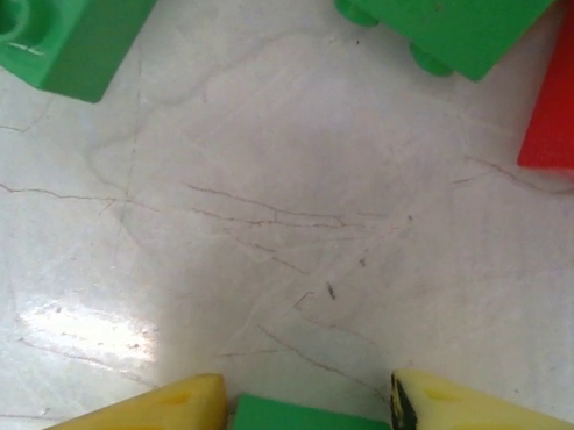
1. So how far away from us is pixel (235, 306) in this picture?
9.2 cm.
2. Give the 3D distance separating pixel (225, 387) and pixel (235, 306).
1.7 cm.
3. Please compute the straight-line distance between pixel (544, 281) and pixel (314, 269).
4.5 cm.
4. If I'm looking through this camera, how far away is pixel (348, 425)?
8.9 cm.
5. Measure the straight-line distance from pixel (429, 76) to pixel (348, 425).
6.9 cm.
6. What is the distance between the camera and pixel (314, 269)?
9.0 cm.
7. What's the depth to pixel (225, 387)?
9.3 cm.
